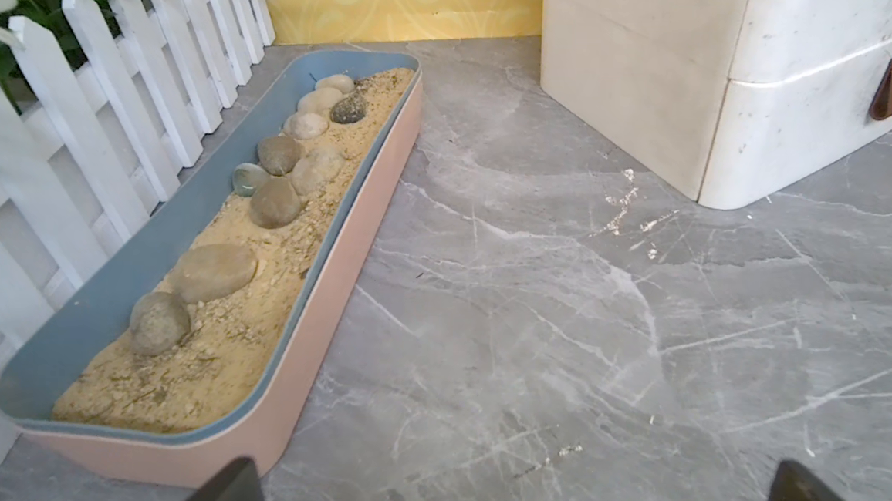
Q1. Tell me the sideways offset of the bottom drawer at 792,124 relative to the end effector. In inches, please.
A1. 6.2 inches to the right

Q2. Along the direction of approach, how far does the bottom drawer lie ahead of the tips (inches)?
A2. 8.3 inches

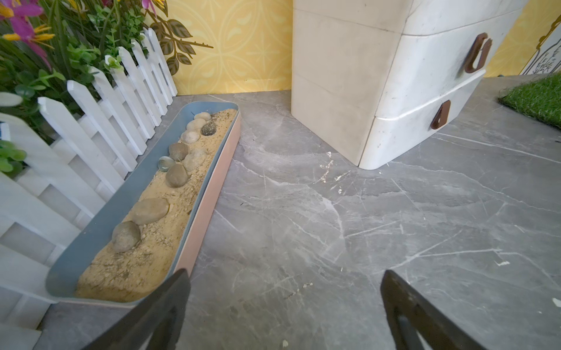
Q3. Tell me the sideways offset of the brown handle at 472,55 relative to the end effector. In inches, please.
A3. 8.9 inches to the right

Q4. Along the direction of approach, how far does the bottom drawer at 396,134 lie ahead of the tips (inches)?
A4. 7.0 inches

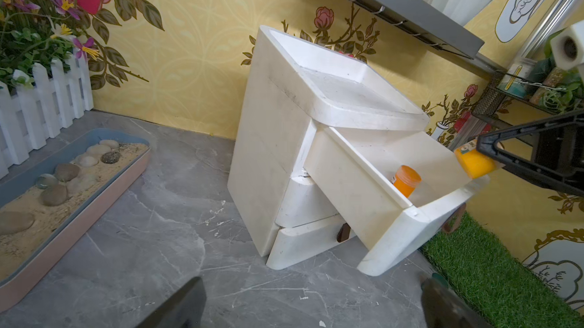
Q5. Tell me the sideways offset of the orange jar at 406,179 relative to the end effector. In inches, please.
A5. 6.0 inches to the right

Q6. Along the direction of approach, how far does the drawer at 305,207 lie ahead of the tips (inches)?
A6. 7.3 inches

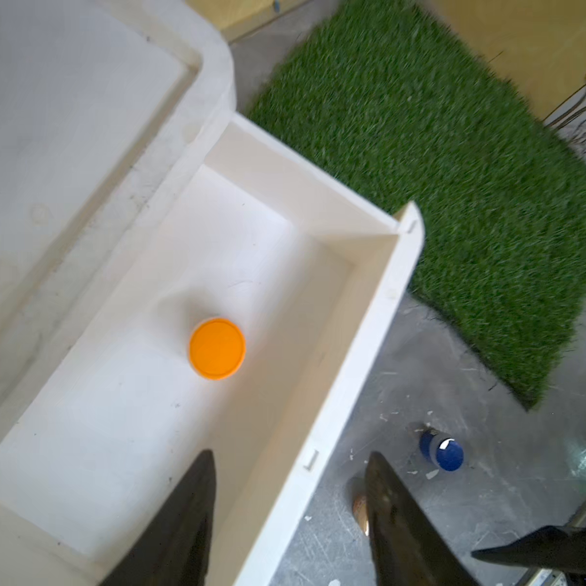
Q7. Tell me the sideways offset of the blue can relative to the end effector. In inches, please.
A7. 6.5 inches to the right

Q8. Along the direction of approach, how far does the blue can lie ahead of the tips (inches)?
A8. 6.8 inches

